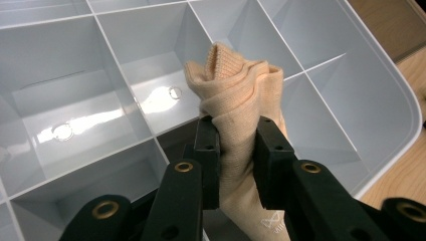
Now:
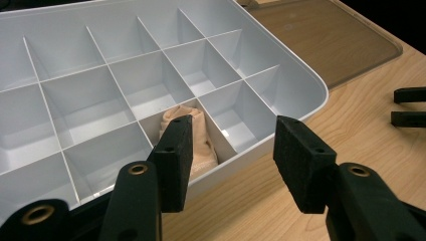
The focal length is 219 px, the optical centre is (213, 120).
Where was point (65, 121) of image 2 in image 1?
[13, 100]
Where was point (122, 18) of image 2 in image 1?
out of view
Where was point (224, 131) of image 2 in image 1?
hidden
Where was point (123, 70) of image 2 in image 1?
[121, 26]
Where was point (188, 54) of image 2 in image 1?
[221, 11]
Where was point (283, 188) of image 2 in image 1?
hidden
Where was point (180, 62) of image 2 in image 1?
[206, 22]
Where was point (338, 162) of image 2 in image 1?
hidden
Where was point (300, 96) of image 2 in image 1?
[365, 100]
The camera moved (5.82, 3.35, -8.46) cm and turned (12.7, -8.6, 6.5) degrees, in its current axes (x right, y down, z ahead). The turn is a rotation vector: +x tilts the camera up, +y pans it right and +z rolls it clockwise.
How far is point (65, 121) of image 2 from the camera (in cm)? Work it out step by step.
In image 1: (13, 100)
Lens distortion: small
Without the rotation = (13, 100) rotated by (-12.7, 8.6, -6.5) degrees = (66, 167)
Disparity in y = 167 - 121 = 46 px
Pixels from centre = 167 - 120 = 47 px
Depth = (focal length · move down - pixels from centre · move ahead) / disparity = (219 · 3.35 - 47 · (-8.46)) / 46 = (733.65 - (-397.62)) / 46 = 1131.27 / 46 = 24.6 cm
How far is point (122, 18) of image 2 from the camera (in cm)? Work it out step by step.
In image 1: out of view, so can't triangulate
Depth by eye ≈ 27.7 cm
